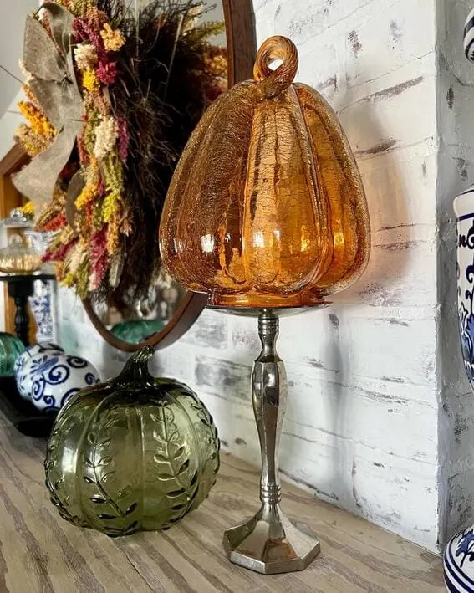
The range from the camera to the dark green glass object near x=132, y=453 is 85.6 cm.
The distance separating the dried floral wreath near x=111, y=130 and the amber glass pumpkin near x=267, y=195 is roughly 51.4 cm.
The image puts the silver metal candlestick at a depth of 82.0 cm.
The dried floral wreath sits 121.4 cm from the camera.
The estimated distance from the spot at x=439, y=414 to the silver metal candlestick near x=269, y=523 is 19.6 cm.
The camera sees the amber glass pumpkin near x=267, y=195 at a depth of 76.7 cm.
